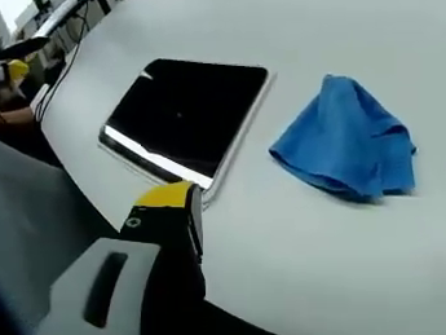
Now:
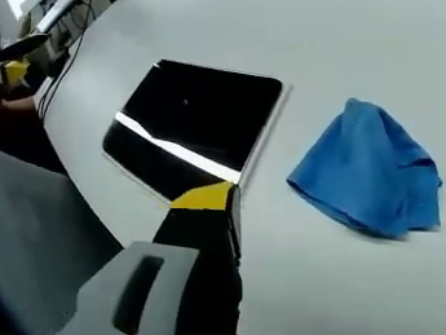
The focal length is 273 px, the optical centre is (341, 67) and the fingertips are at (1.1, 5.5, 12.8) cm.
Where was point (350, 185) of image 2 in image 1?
[327, 153]
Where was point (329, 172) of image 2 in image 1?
[307, 142]
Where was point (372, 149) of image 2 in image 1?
[347, 119]
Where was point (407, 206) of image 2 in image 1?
[382, 168]
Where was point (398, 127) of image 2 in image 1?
[371, 99]
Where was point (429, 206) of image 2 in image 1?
[403, 170]
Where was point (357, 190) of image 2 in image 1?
[333, 157]
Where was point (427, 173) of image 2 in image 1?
[399, 140]
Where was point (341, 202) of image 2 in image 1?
[319, 169]
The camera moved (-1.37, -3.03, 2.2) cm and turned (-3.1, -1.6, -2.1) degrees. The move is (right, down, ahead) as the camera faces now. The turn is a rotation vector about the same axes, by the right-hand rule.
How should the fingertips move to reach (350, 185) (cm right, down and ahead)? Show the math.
In image 1: (327, 153)
Lens distortion: too large to triangulate
Depth ≈ 17.4 cm
Right of the camera ≈ 0.7 cm
Down from the camera ≈ 8.1 cm
Offset = (right, down, depth) − fingertips = (0.7, 8.1, 17.4) − (1.1, 5.5, 12.8) = (-0.4, 2.6, 4.6) cm
Between the fingers? no
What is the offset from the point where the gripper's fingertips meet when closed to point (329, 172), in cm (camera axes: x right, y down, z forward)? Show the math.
In image 1: (307, 142)
Lens distortion: too large to triangulate
Depth ≈ 19.1 cm
Right of the camera ≈ -0.9 cm
Down from the camera ≈ 7.8 cm
Offset = (right, down, depth) − fingertips = (-0.9, 7.8, 19.1) − (1.1, 5.5, 12.8) = (-2.0, 2.3, 6.3) cm
Between the fingers? no
